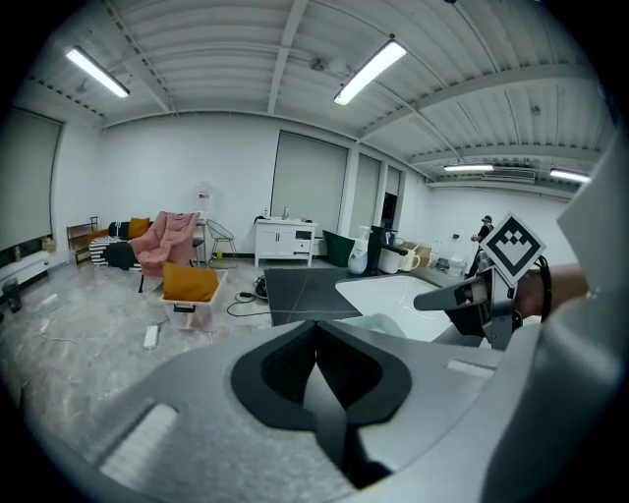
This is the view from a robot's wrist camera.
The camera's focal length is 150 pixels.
closer to camera (pixel (203, 288) vs pixel (193, 252)): pixel (203, 288)
pixel (412, 286) z distance from camera: 0.47m
line length pixel (203, 288) to pixel (297, 190): 2.46m
pixel (412, 286) → pixel (193, 252) length: 2.28m
pixel (440, 252) depth value: 3.74m
pixel (364, 139) range from camera: 2.70m
